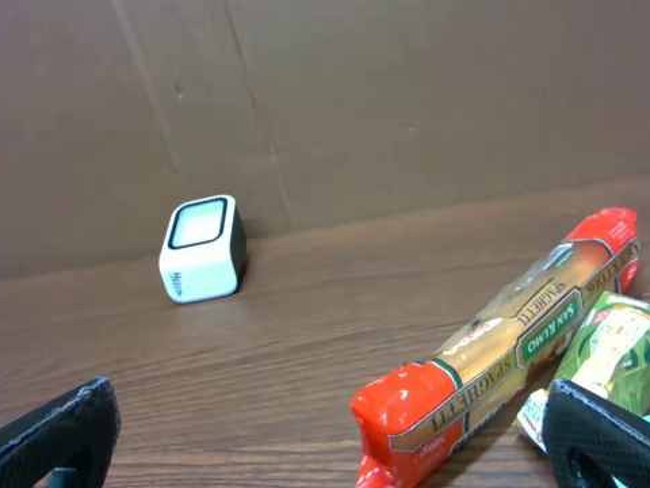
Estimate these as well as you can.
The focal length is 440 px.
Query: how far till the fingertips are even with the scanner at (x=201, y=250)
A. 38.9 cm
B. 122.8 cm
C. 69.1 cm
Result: A. 38.9 cm
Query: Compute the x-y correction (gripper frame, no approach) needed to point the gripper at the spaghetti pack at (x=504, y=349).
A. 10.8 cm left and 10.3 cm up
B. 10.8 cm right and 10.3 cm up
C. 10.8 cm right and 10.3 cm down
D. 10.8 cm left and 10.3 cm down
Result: C. 10.8 cm right and 10.3 cm down
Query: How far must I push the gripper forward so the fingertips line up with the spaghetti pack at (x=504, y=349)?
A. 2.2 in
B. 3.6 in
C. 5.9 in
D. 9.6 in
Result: C. 5.9 in
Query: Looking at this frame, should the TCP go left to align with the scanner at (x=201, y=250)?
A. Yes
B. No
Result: A. Yes
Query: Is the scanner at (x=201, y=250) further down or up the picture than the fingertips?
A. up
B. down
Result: A. up
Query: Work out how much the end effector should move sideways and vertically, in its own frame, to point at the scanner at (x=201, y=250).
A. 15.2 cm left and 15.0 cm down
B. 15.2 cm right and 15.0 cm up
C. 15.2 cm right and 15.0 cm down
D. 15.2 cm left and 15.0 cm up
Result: A. 15.2 cm left and 15.0 cm down
